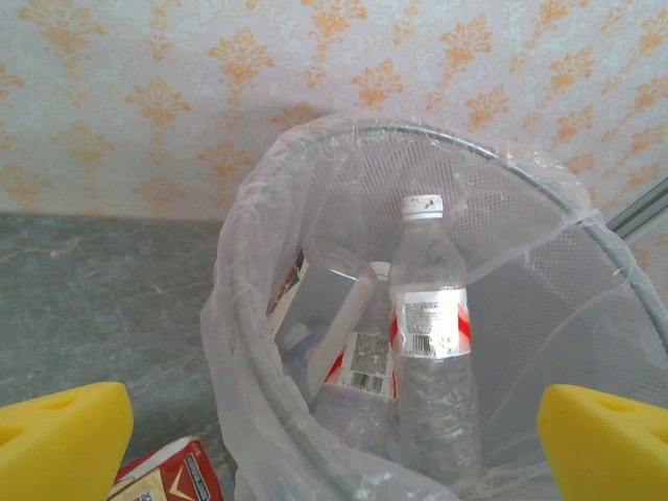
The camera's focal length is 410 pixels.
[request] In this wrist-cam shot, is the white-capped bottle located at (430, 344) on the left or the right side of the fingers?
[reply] right
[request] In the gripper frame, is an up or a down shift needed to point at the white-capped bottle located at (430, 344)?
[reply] down
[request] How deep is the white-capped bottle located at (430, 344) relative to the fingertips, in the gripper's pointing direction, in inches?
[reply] 6.6
